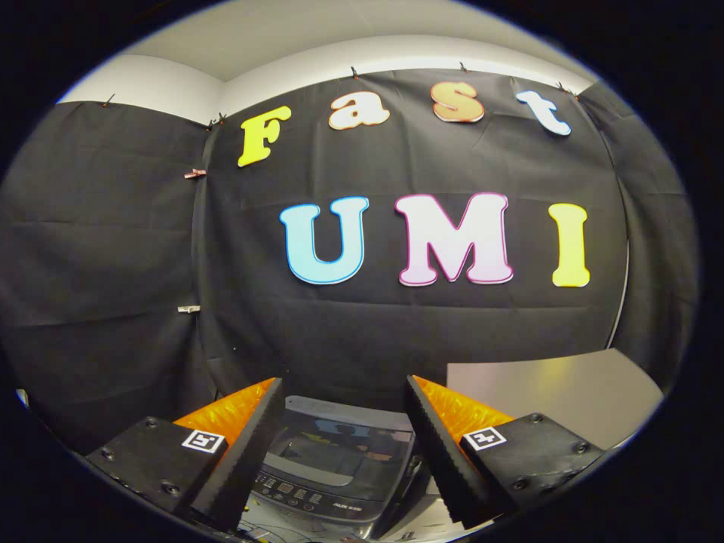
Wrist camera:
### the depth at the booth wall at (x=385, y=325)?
Roughly 76.7 centimetres from the viewpoint.

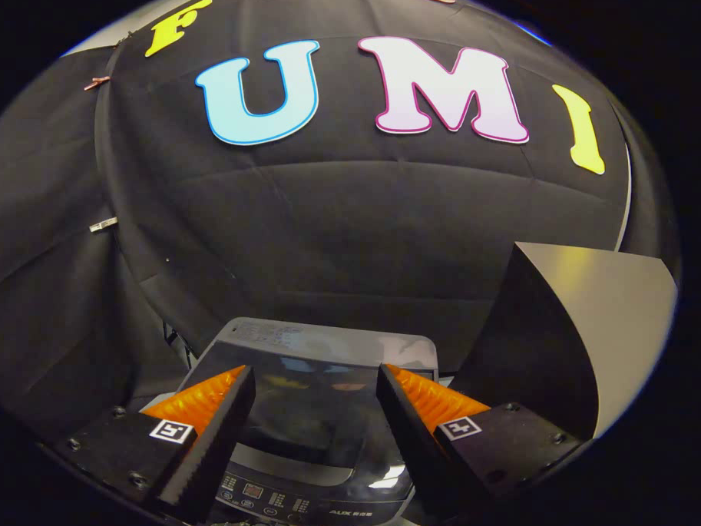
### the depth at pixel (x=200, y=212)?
Roughly 59.4 centimetres from the viewpoint.

